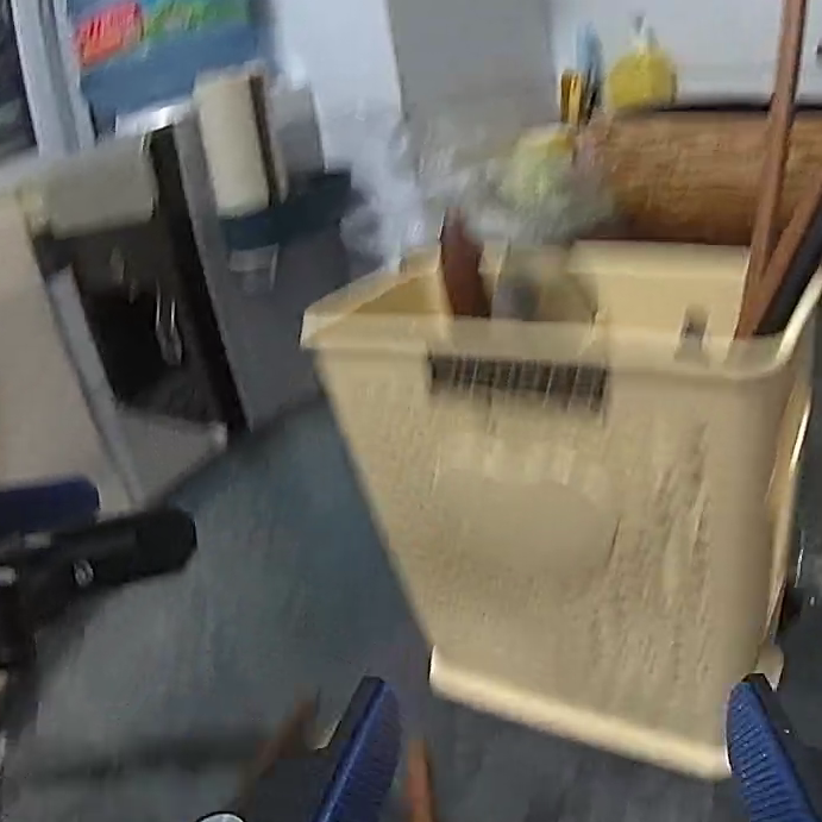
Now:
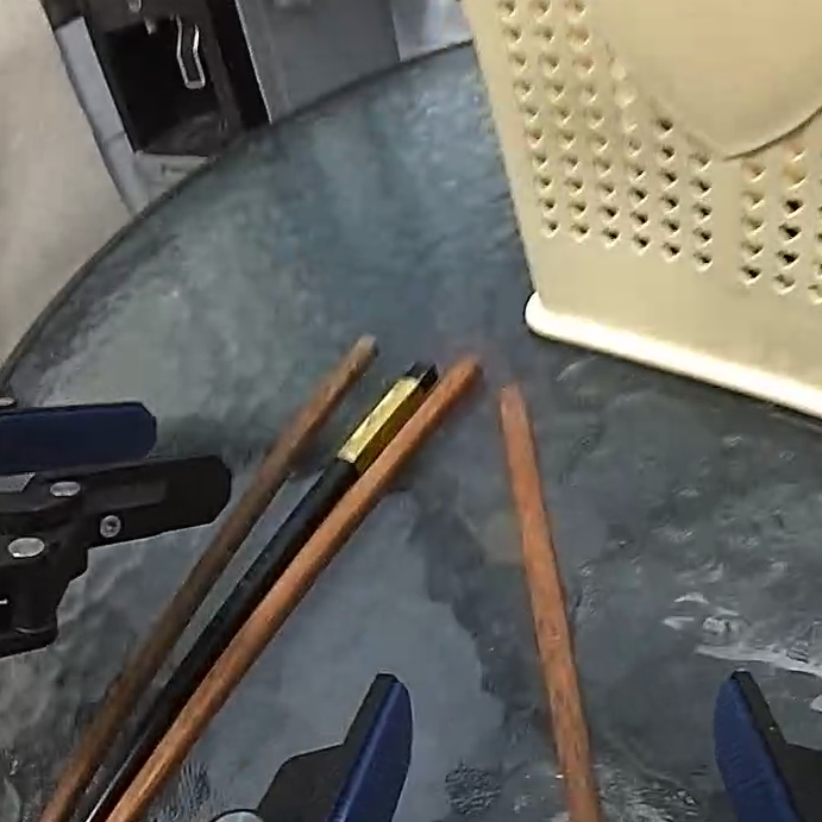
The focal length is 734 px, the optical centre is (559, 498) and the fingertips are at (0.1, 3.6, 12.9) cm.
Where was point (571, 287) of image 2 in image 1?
[461, 650]
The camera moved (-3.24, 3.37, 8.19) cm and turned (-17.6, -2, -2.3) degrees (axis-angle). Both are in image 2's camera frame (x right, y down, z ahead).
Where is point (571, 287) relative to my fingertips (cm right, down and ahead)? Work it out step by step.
Match in image 1: (461, 650)
Lens distortion: too large to triangulate
Depth by eye ≈ 20.6 cm
Right of the camera ≈ 0.4 cm
Down from the camera ≈ -6.1 cm
From the fingertips = (right, down, depth) - fingertips = (0.4, -6.1, 20.6) - (0.1, 3.6, 12.9) = (0.3, -9.7, 7.7) cm
If I closed now, would that point be between the fingertips? no
